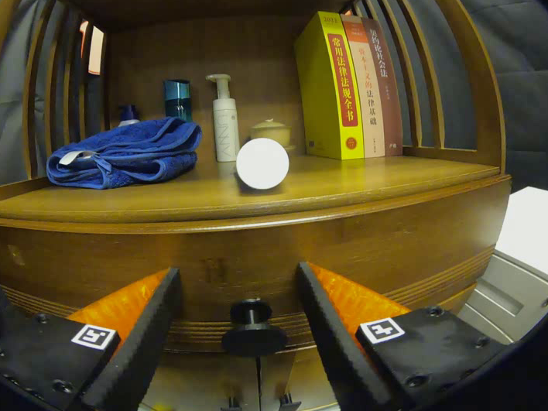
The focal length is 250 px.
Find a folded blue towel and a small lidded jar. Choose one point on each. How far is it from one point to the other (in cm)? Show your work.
Folded blue towel: at (125, 154), depth ≈ 28.3 cm
Small lidded jar: at (270, 131), depth ≈ 48.3 cm
Difference across the image ≈ 21.0 cm
Depth difference = 48.3 − 28.3 = 20.0 cm
Straight-line distance = √(difference across the image² + depth difference²) = √(21.0² + 20.0²) = 29.0 cm
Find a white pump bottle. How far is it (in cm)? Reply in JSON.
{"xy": [224, 121], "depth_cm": 51.4}
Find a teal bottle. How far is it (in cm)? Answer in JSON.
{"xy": [177, 99], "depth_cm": 49.6}
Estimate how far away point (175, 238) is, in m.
0.15
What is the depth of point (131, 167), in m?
0.29
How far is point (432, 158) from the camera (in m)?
0.30
